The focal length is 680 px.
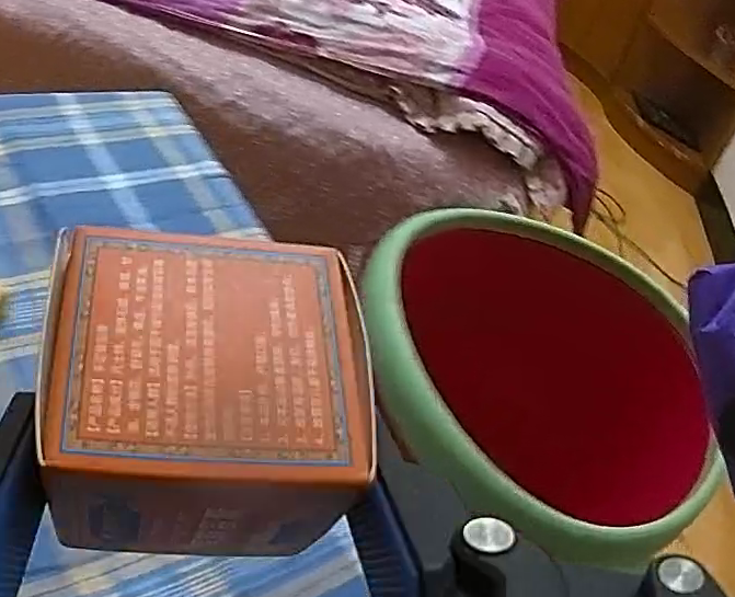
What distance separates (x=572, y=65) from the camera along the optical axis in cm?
276.5

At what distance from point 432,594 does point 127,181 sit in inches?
14.03

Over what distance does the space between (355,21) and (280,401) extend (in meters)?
0.756

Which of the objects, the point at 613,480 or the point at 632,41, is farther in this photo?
the point at 632,41

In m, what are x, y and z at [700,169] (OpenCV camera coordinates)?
(1.273, -0.436, 2.276)

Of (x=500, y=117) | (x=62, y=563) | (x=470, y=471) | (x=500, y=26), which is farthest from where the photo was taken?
(x=500, y=26)

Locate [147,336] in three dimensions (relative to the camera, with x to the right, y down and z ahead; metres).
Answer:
(-0.033, 0.006, 0.098)

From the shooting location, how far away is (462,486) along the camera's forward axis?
289 millimetres

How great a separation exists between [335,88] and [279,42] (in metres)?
0.089

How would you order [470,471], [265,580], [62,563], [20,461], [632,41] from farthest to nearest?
[632,41]
[470,471]
[265,580]
[62,563]
[20,461]

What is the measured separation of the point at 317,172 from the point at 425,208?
0.130 meters

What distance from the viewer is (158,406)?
93 mm

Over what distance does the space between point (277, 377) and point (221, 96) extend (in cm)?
70.3

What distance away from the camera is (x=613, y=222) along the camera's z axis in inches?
74.37

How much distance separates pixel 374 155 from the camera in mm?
745

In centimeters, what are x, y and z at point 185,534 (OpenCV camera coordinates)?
(-2.9, 4.1, 10.7)

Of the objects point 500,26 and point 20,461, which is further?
point 500,26

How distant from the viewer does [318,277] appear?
4.50 inches

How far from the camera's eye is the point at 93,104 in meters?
0.425

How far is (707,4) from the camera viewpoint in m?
2.214

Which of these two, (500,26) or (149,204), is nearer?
(149,204)

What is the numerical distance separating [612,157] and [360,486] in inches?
94.84

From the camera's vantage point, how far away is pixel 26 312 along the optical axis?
11.17 inches
